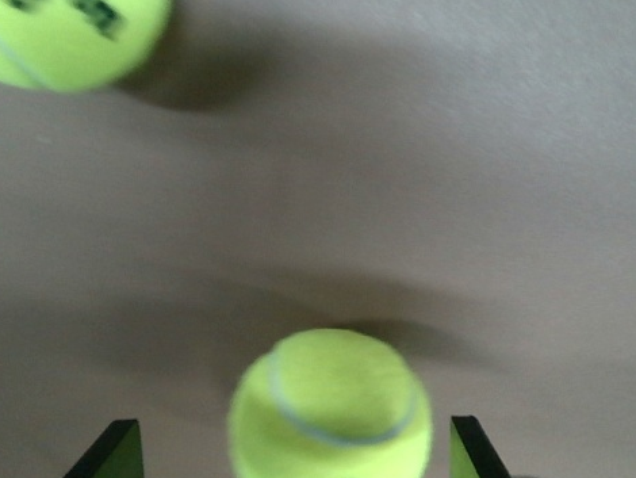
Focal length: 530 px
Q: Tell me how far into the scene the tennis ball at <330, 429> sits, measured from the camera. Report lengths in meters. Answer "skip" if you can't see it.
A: 0.155 m
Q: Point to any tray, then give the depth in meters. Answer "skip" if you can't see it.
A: skip
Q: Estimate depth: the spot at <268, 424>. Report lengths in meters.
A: 0.160 m
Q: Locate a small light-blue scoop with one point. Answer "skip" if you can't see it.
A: skip
